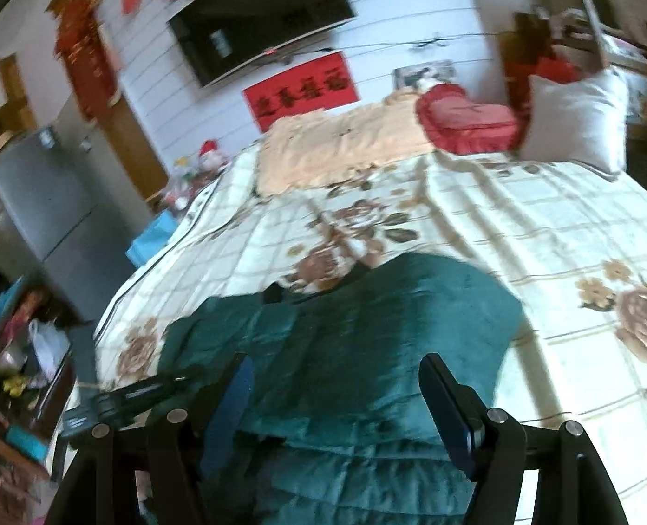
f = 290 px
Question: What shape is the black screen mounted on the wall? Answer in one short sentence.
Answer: The black screen is rectangular.

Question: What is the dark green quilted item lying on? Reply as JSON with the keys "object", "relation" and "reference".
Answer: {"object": "dark green quilted item", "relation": "on", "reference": "bed"}

Question: Estimate, in the real 3D scene, the distance from the red heart cushion at pixel (464,117) to the spot at (218,183). (Unit: m)
Answer: 0.961 meters.

Question: Of the red heart cushion at pixel (464,117) and the point at pixel (338,149), which one is farther from the camera?
Answer: The point at pixel (338,149).

Question: How far is the spot at (341,507) to the cream floral cover at pixel (561,243) in m?
Answer: 0.440 meters.

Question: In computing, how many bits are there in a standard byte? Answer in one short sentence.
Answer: A standard byte has eight bits.

Question: what is distance of the cream floral cover at pixel (561,243) to the camera
(Unit: m)
Answer: 0.318 meters.

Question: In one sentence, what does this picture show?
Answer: A robot with black grippers is at a bed with a floral cover, where a dark green quilted item lies near some pillows, in a room with a wall-mounted screen.

